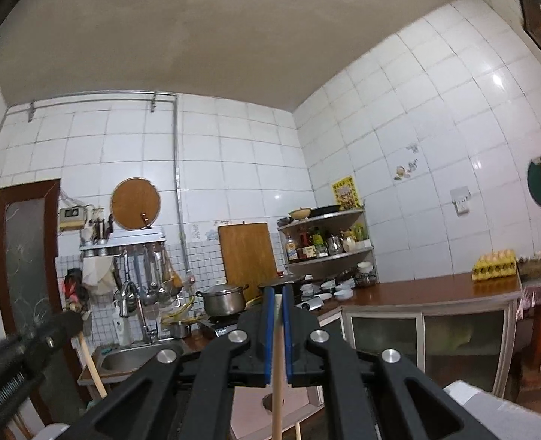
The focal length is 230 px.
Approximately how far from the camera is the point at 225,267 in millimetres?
1616

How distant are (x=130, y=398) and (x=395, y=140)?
76.11 inches

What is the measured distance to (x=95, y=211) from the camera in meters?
1.192

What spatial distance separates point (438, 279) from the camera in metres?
1.217

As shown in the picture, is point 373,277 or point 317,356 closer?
point 317,356

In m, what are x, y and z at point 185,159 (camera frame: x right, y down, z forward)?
(-0.665, -0.473, 1.677)

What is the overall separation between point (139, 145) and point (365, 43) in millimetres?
2081

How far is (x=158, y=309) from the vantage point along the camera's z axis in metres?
1.264

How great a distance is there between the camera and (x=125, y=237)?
1251 mm

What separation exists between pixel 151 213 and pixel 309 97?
1983mm

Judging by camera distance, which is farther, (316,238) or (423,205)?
(316,238)

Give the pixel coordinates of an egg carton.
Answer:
(495,264)

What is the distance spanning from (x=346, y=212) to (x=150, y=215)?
1.460m

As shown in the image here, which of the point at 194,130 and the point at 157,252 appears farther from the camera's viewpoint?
the point at 194,130

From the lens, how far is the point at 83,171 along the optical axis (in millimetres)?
1211

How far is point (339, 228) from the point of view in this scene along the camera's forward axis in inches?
76.50

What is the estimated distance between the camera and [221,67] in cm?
161.7

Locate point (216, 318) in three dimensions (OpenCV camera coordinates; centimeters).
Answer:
(-31.0, 55.1, 119.6)
